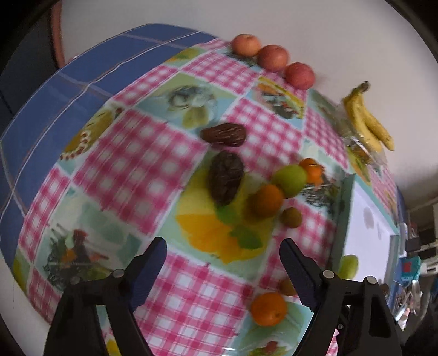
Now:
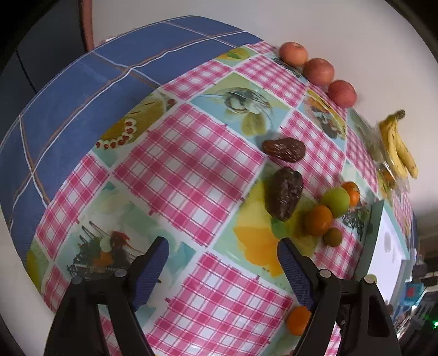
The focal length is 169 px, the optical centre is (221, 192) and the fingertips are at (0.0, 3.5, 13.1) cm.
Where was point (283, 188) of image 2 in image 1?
[218, 171]
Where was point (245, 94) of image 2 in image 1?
[189, 90]
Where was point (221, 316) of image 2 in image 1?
[175, 306]
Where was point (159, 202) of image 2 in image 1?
[108, 200]
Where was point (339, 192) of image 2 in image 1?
[291, 170]
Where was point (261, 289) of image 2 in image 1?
[213, 276]
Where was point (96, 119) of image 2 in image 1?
[60, 135]
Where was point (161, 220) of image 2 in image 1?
[110, 215]
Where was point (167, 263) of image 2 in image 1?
[118, 254]
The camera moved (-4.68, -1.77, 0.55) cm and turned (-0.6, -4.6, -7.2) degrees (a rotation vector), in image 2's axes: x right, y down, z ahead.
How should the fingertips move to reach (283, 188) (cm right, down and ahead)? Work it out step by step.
Same point in image 1: (218, 171)
Lens distortion: small
Without the rotation = (218, 171) rotated by (0.6, 4.6, 7.2) degrees = (234, 170)
Shift in x = 234 - 283 = -49 px
Pixels from centre = 234 - 221 = 13 px
Depth = (focal length · move right - pixels from centre · move ahead) / shift = (169 · (-4.68) - 13 · 0.55) / (-49) = (-790.92 - 7.15) / (-49) = -798.07 / (-49) = 16.3 cm
Right of the camera ≈ 6.3 cm
Down from the camera ≈ -0.4 cm
From the fingertips = (right, down, depth) - fingertips = (6.3, -0.4, 16.3) - (0.0, 3.5, 13.1) = (6.3, -3.9, 3.2) cm
Would the fingertips close on that exact spot? no
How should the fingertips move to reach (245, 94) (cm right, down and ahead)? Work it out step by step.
Same point in image 1: (189, 90)
Lens distortion: too large to triangulate
Estimated depth ≈ 21.7 cm
Right of the camera ≈ 3.6 cm
Down from the camera ≈ -14.6 cm
From the fingertips = (right, down, depth) - fingertips = (3.6, -14.6, 21.7) - (0.0, 3.5, 13.1) = (3.6, -18.1, 8.6) cm
Would the fingertips close on that exact spot? no
